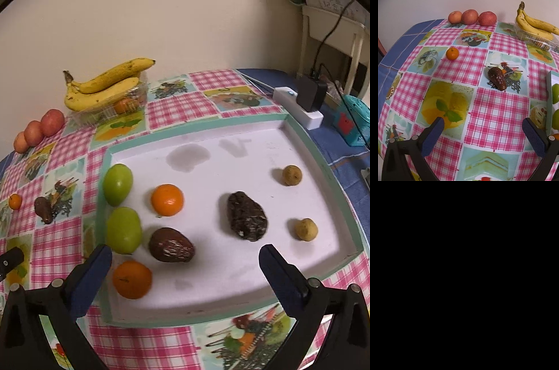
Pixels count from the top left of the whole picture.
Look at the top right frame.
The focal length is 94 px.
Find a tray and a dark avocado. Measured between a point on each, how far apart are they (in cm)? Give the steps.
Tray: at (549, 105), depth ≈ 17.6 cm
Dark avocado: at (497, 78), depth ≈ 19.0 cm
Offset in the image plane ≈ 13.7 cm
Depth offset = 19.0 − 17.6 = 1.4 cm
Straight-line distance = √(offset in the image plane² + depth offset²) = √(13.7² + 1.4²) = 13.8 cm
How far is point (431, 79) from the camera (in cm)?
21.1
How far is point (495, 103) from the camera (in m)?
0.19
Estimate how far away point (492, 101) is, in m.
0.19
